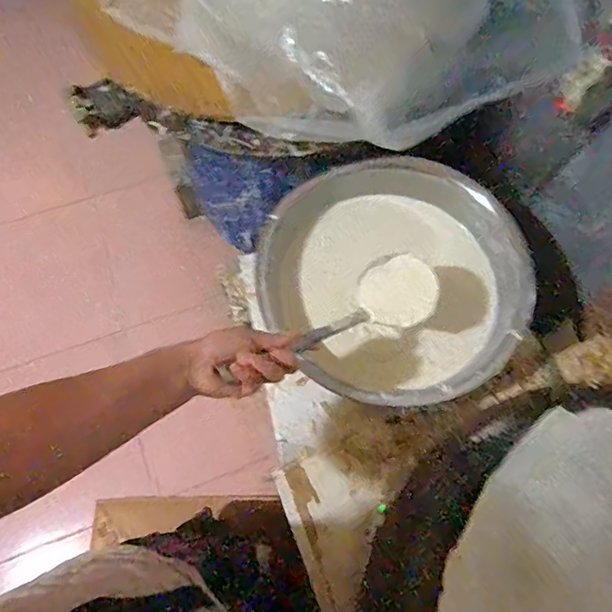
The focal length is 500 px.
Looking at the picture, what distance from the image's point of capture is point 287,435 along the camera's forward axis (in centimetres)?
76.8

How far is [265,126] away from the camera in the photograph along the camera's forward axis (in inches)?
28.09

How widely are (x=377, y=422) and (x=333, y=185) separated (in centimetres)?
38.2

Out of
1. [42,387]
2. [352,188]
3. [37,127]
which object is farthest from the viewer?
[352,188]

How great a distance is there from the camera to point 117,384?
441 millimetres

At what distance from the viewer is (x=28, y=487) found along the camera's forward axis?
39.5 centimetres

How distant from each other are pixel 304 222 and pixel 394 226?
0.15 meters

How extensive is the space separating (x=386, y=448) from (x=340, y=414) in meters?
0.09

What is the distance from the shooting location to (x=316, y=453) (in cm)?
76.9

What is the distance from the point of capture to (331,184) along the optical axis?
0.82 metres

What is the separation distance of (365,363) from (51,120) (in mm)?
565

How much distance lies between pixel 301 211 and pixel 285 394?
0.991 ft

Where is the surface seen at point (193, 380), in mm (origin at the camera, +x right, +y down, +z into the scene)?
(-111, 74, 496)

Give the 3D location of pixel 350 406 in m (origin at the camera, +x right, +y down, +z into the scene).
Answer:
(0.069, 0.155, 0.772)

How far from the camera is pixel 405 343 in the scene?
2.439ft

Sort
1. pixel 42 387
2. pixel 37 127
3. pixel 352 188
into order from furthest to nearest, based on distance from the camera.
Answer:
pixel 352 188 > pixel 37 127 > pixel 42 387

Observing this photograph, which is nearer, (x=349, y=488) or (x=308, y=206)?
(x=349, y=488)

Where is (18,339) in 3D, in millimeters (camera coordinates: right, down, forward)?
(-496, 58, 868)

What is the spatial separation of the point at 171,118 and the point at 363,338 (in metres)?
0.43

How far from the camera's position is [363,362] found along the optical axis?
744mm

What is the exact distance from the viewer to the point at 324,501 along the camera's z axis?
749 mm

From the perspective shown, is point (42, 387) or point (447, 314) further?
point (447, 314)

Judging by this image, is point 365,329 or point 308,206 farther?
point 308,206
